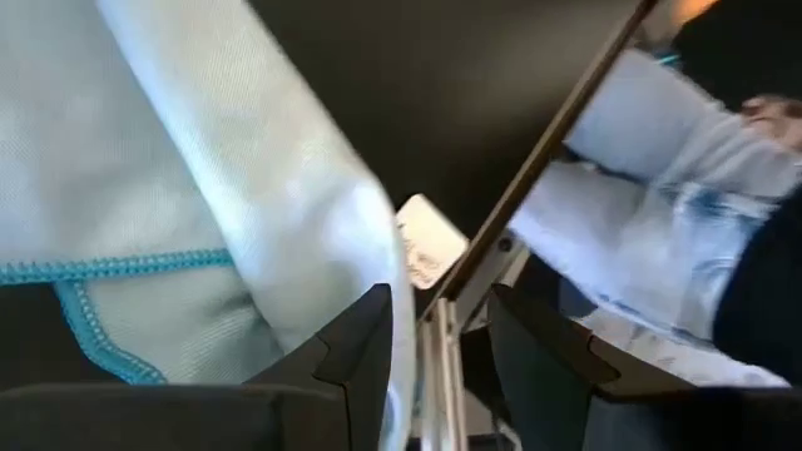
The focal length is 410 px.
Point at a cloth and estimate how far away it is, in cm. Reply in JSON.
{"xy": [642, 229], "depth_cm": 57.4}
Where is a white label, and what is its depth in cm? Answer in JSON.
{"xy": [435, 243], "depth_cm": 22.3}
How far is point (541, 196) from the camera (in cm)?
68.0
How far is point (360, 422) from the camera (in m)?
0.067
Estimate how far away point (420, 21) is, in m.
0.164
